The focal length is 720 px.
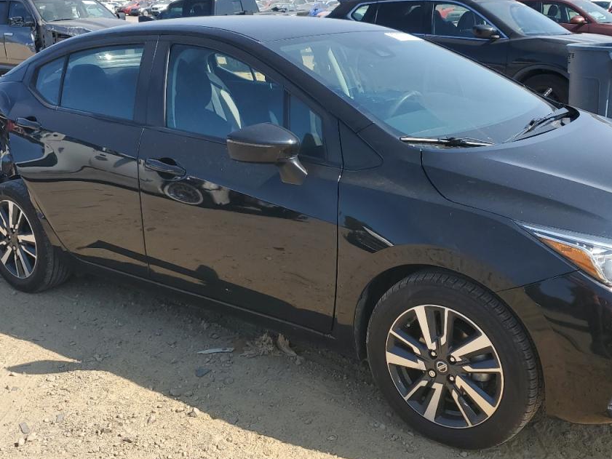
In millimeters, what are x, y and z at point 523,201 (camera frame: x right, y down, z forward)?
(837, -106, 2717)

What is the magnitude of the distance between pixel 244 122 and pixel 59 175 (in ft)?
4.59

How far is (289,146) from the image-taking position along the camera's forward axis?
10.2 feet

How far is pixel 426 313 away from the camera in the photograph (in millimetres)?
2867

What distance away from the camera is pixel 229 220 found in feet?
11.4

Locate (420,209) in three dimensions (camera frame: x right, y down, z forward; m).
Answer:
(0.46, -0.08, 2.85)

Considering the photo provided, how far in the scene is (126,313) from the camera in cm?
456

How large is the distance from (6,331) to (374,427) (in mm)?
2414

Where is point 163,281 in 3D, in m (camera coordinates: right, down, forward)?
(-0.77, 0.28, 3.96)

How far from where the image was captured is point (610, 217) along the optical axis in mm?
2632

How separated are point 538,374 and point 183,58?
2375 millimetres

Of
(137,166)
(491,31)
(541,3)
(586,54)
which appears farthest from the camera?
(541,3)

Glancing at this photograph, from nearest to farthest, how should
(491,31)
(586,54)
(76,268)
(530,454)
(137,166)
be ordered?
(530,454) → (137,166) → (76,268) → (586,54) → (491,31)

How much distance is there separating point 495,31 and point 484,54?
0.32 meters

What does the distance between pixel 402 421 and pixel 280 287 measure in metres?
0.83

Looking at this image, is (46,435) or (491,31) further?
(491,31)

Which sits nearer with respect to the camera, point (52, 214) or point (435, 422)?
point (435, 422)

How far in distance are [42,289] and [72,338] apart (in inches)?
27.4

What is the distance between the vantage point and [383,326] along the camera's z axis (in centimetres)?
302

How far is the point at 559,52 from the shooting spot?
8.36 meters

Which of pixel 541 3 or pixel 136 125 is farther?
pixel 541 3

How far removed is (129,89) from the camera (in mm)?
3996

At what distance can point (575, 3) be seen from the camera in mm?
13517
